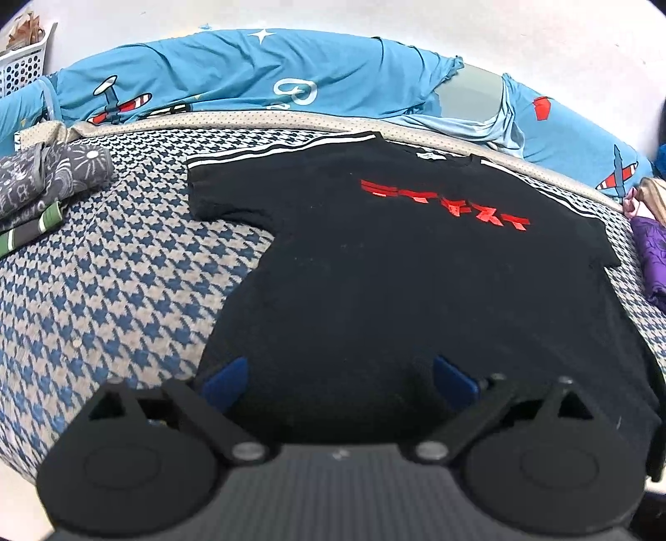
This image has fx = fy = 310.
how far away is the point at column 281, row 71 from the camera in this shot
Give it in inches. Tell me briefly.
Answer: Roughly 17.0 in.
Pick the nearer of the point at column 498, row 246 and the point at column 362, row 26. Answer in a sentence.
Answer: The point at column 498, row 246 is closer.
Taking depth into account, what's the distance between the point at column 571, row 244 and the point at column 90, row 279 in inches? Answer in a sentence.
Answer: It's about 21.3 in.
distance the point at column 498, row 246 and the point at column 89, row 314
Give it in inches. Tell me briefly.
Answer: Just about 15.0 in.
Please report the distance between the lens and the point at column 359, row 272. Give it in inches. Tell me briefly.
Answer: About 9.0 in.
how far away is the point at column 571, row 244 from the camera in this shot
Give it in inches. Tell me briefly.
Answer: Looks like 12.9 in.
